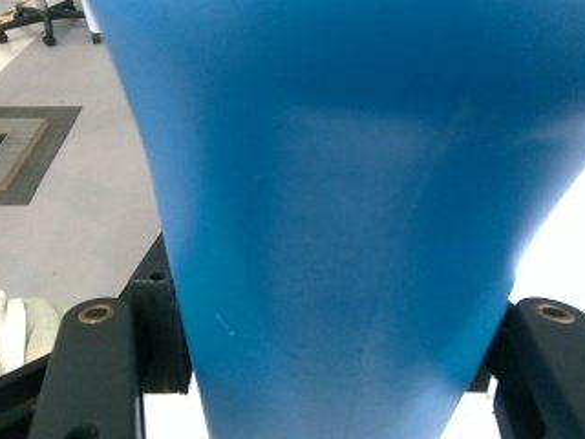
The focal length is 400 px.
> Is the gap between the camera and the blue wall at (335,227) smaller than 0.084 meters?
yes
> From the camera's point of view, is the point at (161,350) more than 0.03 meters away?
yes
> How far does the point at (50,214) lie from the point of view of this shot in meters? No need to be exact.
1.14
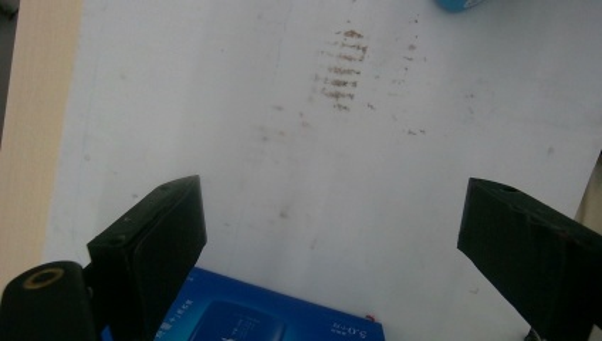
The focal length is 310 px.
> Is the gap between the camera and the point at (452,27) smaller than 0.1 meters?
no
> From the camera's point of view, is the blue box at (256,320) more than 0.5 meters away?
no
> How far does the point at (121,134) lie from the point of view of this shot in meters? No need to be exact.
0.31
